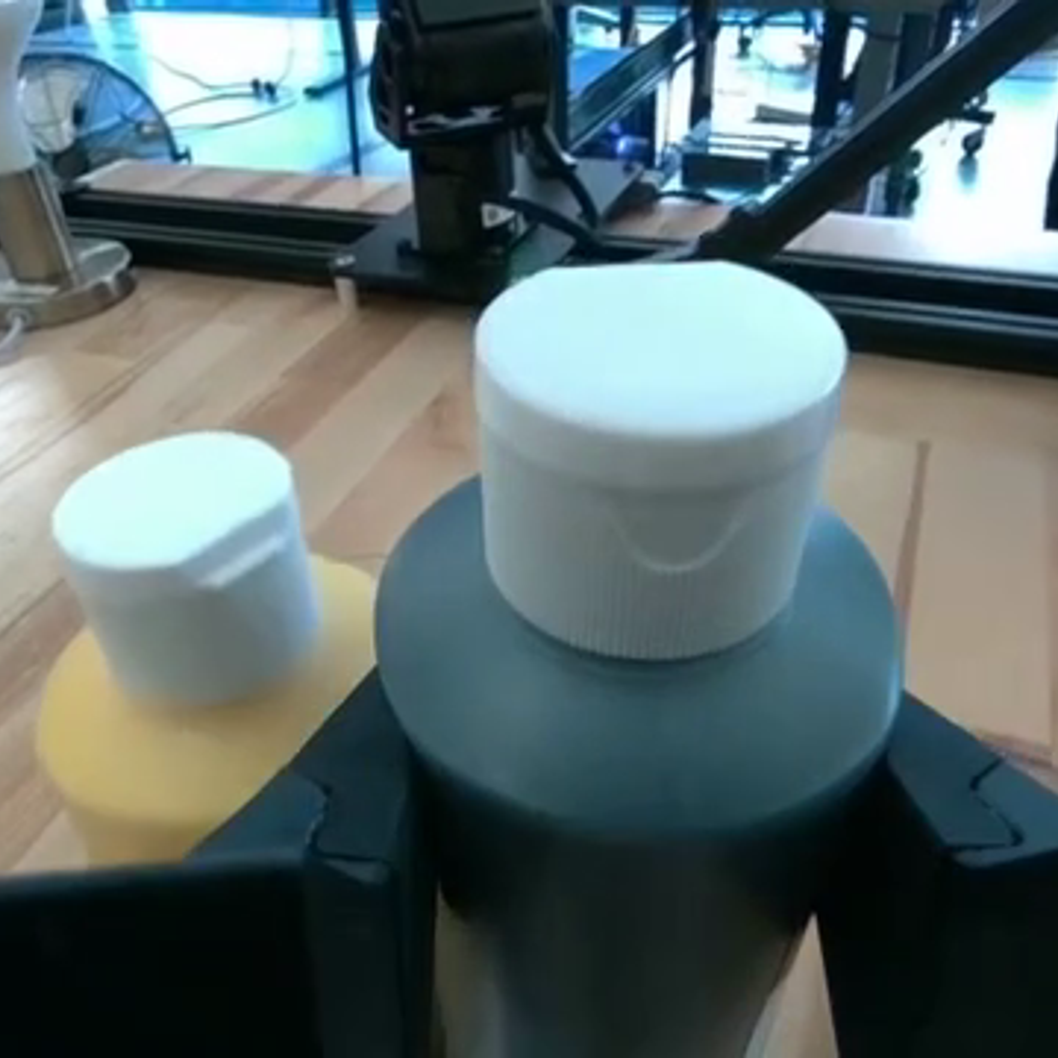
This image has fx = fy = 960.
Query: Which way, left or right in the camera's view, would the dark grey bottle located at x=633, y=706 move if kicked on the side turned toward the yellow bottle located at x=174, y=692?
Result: right
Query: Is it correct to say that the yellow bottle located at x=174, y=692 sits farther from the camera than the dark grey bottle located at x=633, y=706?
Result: yes
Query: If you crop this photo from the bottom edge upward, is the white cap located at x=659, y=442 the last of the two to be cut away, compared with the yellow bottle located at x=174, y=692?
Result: yes
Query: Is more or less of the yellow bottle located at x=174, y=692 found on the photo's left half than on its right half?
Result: more
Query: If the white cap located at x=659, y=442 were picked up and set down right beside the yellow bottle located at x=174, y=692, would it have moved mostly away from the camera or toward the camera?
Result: away from the camera
